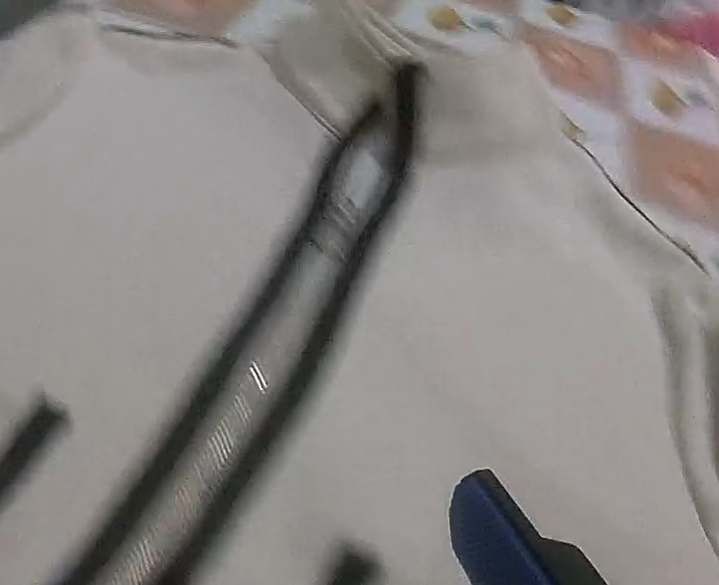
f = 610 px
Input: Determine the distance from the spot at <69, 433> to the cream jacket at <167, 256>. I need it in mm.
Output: Around 93 millimetres.
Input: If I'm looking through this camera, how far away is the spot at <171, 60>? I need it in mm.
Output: I'd say 355 millimetres.
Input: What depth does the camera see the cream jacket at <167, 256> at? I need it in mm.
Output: 262 millimetres from the camera.
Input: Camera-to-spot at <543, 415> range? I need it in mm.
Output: 251 millimetres.
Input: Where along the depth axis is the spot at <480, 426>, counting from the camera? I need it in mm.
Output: Approximately 242 millimetres.
